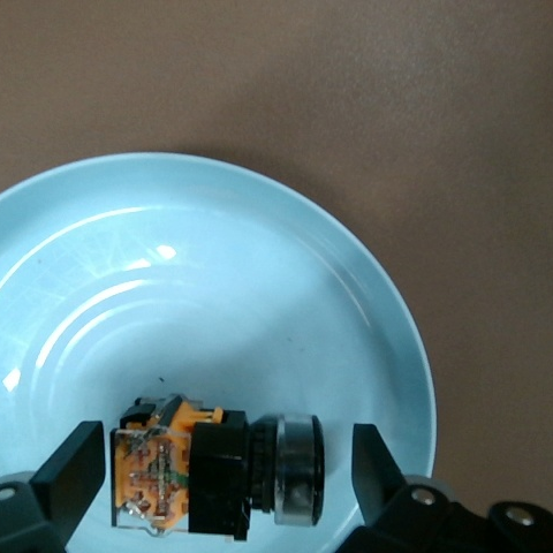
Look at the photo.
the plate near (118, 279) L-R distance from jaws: 3.7 centimetres left
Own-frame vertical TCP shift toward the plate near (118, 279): up
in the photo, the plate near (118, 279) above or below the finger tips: above
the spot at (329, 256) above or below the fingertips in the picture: above
